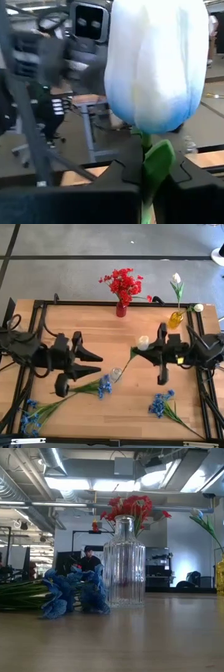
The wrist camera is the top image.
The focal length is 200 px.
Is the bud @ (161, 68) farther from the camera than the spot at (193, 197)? yes
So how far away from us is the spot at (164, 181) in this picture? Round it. I'd estimate 7 cm.
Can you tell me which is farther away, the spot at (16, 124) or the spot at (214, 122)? The spot at (214, 122) is the more distant one.
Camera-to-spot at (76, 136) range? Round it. It's roughly 282 cm from the lens.
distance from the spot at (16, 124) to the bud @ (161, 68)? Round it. Roughly 232 cm in a straight line.
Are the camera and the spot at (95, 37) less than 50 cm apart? yes
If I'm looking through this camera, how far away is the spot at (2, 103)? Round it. I'd say 203 cm.
